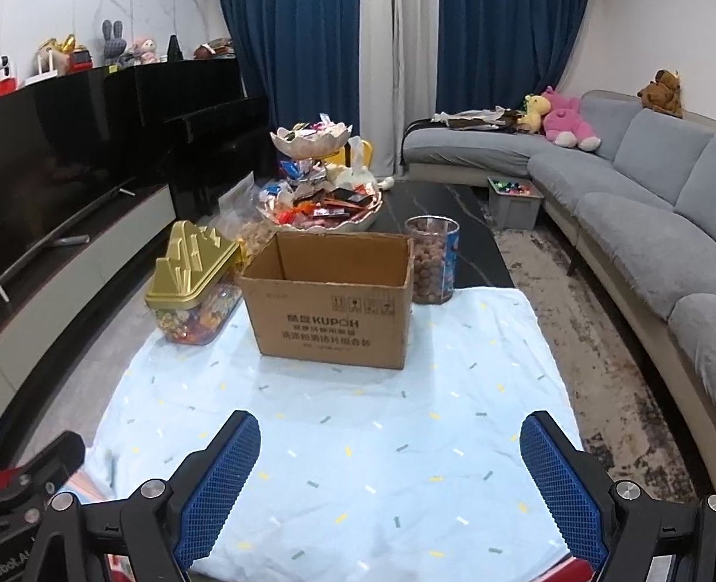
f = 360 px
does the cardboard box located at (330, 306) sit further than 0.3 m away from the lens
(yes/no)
yes
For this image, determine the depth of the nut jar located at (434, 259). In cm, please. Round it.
roughly 62 cm
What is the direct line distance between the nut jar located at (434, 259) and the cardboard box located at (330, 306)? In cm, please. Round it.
roughly 23 cm
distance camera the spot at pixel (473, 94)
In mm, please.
roughly 2442 mm
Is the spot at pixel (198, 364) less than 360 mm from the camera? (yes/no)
no
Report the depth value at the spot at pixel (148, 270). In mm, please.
roughly 1745 mm
